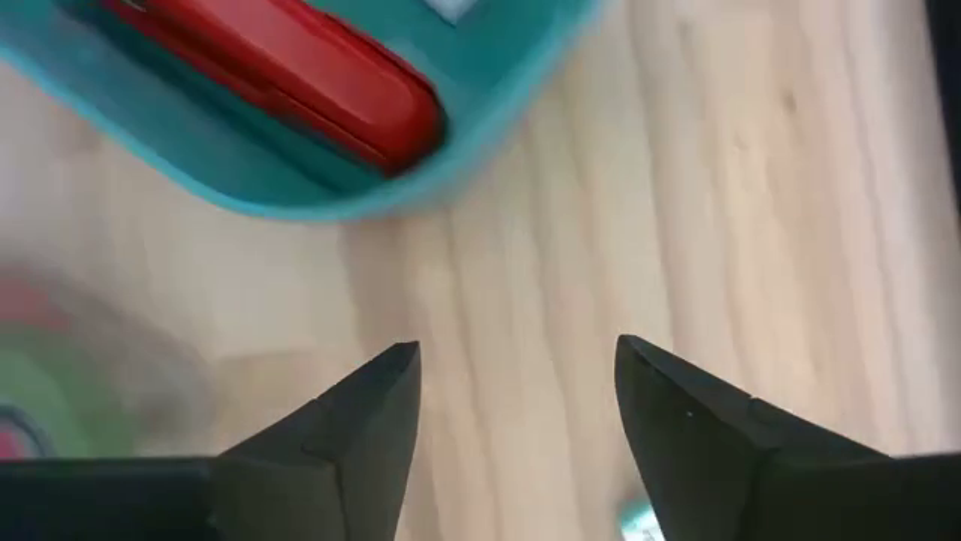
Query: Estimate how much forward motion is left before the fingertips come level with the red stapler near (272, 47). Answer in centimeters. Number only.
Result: 9.3
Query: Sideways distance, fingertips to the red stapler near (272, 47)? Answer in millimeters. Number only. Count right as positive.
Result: -83
